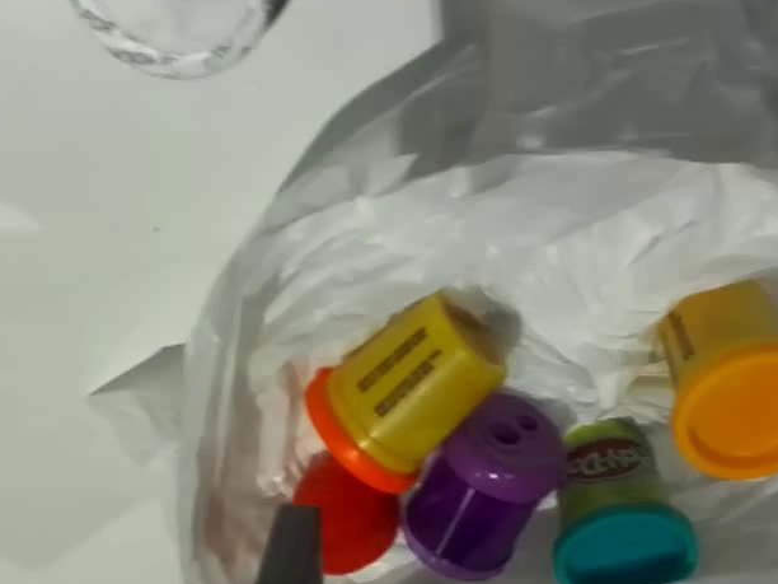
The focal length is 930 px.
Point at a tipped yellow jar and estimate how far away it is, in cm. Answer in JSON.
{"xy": [415, 381], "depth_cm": 29.7}
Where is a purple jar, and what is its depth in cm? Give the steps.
Pixel: (482, 490)
Endpoints: (432, 568), (538, 405)
Apparent size = √((538 - 432)² + (568 - 405)²) = 194 px
Actual size ≈ 7.2 cm
Distance from the camera = focal length × actual size / apparent size = 930 × 7.2 / 194 = 34.5 cm
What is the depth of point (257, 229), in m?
0.25
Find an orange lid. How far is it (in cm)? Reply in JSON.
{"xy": [755, 407], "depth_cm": 29.0}
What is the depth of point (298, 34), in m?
0.26
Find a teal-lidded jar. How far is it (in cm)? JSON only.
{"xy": [626, 547], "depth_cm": 32.7}
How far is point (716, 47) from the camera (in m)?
0.22
